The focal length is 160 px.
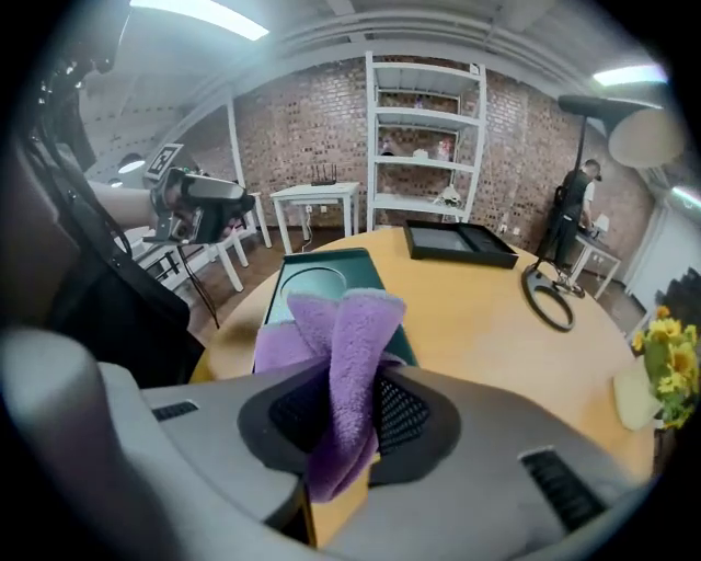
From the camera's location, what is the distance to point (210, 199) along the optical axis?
0.166m

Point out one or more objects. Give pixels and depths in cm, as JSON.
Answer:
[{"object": "tray", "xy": [318, 274], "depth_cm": 22.8}, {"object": "cloth", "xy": [352, 330], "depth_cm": 8.8}]

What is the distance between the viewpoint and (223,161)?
2.082m

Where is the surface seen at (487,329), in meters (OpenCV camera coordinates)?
(0.217, 0.083, 0.219)

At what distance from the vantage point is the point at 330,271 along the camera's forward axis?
23.4 centimetres

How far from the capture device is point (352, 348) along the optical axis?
0.278 feet

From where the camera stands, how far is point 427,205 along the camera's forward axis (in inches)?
57.39

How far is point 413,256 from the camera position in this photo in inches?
15.37

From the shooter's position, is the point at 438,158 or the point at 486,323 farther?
the point at 438,158

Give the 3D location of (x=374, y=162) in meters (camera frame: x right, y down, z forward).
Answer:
(0.182, -1.026, 1.295)

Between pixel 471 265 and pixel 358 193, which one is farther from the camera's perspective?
pixel 358 193

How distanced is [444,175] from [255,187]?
2965 mm

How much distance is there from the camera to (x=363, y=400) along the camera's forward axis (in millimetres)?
84

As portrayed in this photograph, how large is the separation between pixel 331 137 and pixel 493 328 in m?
2.549

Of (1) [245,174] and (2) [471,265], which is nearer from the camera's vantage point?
(2) [471,265]

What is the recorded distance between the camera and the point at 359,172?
1.988m

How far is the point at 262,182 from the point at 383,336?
10.629 ft

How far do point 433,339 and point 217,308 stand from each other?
1793 mm
